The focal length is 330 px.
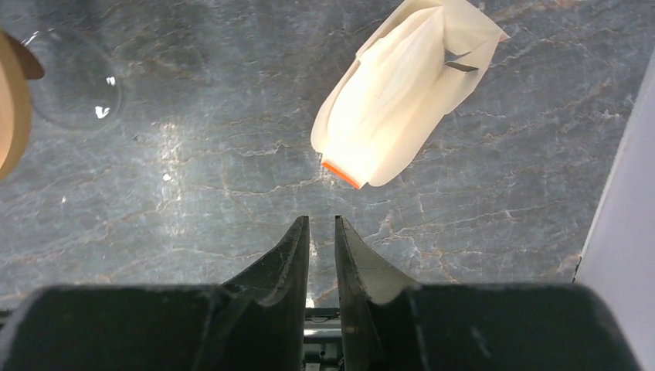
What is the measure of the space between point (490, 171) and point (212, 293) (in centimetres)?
36.4

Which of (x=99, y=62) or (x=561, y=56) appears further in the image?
(x=561, y=56)

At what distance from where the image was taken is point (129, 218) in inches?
12.75

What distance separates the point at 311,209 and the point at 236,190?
0.252 ft

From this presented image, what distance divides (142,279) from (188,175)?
12.8 cm

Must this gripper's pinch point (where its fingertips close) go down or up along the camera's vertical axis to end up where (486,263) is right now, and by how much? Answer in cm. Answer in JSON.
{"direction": "down", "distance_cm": 7.3}

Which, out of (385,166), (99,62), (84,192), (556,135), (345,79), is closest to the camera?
(345,79)

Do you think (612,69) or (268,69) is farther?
(612,69)

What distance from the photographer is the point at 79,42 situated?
0.271m

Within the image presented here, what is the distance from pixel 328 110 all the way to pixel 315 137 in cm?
3.9

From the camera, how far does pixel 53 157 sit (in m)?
0.298

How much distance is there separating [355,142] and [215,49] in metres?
0.150

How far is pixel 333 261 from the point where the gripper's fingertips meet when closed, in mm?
223

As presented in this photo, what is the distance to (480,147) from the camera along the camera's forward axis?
13.25 inches

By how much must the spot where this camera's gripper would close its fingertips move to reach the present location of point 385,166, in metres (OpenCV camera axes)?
(0.046, -0.032, 0.094)

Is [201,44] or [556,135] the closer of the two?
[201,44]

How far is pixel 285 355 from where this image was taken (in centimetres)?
6.3

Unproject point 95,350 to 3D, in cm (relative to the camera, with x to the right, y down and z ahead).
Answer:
(-2.1, 1.5, 3.1)

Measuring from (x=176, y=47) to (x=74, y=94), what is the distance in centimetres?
9.8

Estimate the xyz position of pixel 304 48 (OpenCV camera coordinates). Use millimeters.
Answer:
(-19, -120, 290)

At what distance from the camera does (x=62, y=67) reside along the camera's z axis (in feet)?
0.904

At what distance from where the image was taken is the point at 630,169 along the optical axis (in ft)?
1.176

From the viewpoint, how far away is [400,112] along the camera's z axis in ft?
0.710

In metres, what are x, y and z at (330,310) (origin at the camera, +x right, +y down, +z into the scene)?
(0.005, 0.144, 0.385)

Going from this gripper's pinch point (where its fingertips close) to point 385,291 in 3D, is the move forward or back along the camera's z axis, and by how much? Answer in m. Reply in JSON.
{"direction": "back", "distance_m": 0.079}

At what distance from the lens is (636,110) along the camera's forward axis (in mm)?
340

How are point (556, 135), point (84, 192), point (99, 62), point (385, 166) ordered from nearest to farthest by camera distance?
point (385, 166), point (99, 62), point (84, 192), point (556, 135)
